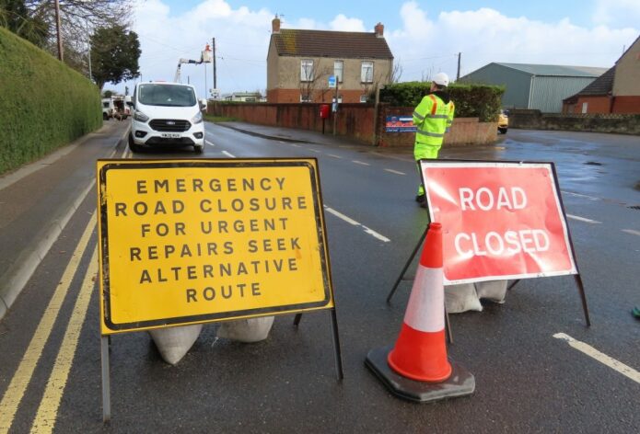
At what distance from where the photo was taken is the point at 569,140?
2622 centimetres

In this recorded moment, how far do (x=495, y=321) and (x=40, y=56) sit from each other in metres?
13.9

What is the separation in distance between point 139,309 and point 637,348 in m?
3.30

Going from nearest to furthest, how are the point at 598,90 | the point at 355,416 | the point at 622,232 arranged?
the point at 355,416 → the point at 622,232 → the point at 598,90

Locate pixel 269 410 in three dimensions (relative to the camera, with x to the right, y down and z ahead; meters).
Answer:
(-0.27, 1.05, 2.66)

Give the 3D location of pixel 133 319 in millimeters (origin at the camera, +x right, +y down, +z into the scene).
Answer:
(-1009, 554, 2648)

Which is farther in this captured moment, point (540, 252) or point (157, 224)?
point (540, 252)

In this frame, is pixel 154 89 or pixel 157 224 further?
pixel 154 89

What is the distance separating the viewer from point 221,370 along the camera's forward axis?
119 inches

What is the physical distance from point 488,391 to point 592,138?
29.5 metres

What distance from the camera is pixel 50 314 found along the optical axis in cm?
370

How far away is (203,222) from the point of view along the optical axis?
2902 mm

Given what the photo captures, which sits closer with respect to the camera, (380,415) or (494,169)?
(380,415)

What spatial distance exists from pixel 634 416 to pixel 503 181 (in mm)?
1836

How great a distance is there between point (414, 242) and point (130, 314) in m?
3.90

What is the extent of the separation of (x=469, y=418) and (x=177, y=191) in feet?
6.77

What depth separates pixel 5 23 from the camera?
1922 cm

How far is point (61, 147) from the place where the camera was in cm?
1542

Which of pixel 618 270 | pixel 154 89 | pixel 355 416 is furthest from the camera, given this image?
pixel 154 89

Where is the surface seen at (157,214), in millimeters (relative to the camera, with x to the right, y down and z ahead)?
(-935, -13, 2814)

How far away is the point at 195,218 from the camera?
2889 millimetres

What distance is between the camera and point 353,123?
22094 mm

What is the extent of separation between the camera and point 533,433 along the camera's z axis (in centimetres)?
252
